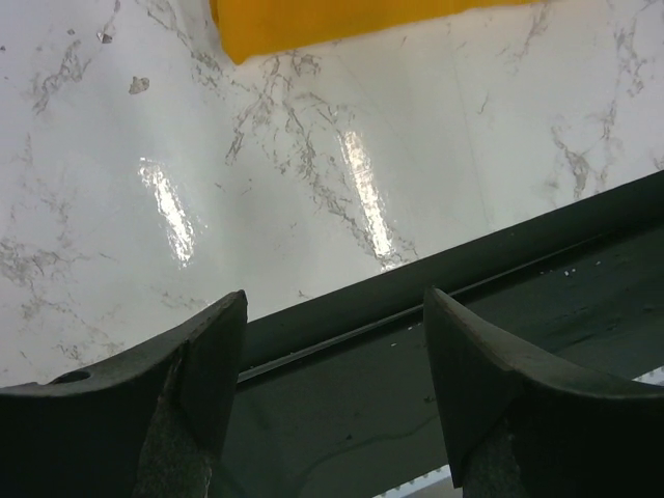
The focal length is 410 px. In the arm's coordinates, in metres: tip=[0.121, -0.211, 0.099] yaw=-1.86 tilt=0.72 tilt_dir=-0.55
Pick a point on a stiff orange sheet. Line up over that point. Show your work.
Stiff orange sheet: at (254, 26)
Where the gripper would land: (300, 253)
Gap right in the image ≈ -0.023 m
Gap up in the image ≈ 0.112 m
Image right, in the arm's axes = (cos(yaw), sin(yaw)) = (cos(-1.86), sin(-1.86)) = (-0.285, -0.958)
Image up, in the arm's axes = (-sin(yaw), cos(yaw)) = (0.958, -0.285)
Move = gap right · image right + gap up · image up = -0.023 · (-0.285, -0.958) + 0.112 · (0.958, -0.285) = (0.114, -0.010) m
Goal = tip + move = (0.121, -0.211) + (0.114, -0.010) = (0.235, -0.221) m
Distance to move = √(0.114² + (-0.010)²) = 0.114 m
Lined up before the move (within 0.02 m)? 0.114 ≥ 0.02, so no
